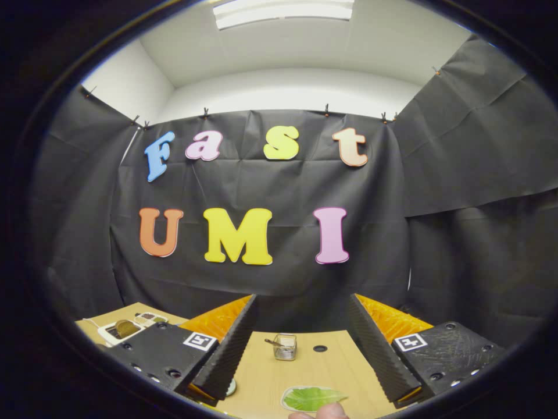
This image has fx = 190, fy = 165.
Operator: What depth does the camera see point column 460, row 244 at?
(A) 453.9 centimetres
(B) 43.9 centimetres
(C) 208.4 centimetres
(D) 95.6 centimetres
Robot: (B) 43.9 centimetres
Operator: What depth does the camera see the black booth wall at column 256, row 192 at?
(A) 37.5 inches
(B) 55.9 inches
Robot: (A) 37.5 inches
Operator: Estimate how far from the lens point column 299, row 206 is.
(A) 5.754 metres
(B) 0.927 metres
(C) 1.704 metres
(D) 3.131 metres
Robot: (B) 0.927 metres
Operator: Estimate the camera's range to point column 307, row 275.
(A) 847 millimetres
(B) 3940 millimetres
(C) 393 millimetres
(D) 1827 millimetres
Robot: (A) 847 millimetres
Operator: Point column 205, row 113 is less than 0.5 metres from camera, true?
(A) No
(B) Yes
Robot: (A) No
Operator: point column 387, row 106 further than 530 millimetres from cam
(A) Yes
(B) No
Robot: (A) Yes
